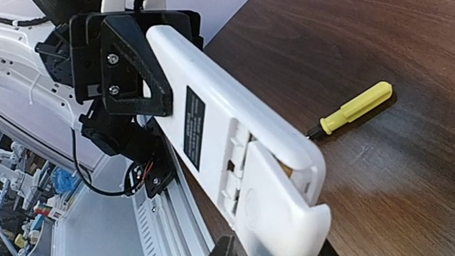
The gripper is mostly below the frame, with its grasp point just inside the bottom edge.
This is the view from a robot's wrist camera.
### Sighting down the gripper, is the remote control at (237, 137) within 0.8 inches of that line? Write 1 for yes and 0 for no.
0

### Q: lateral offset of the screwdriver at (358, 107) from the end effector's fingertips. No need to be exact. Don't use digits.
three inches to the right

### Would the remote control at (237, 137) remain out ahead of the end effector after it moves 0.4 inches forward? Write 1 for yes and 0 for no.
1

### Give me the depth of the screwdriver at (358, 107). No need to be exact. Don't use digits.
eleven inches

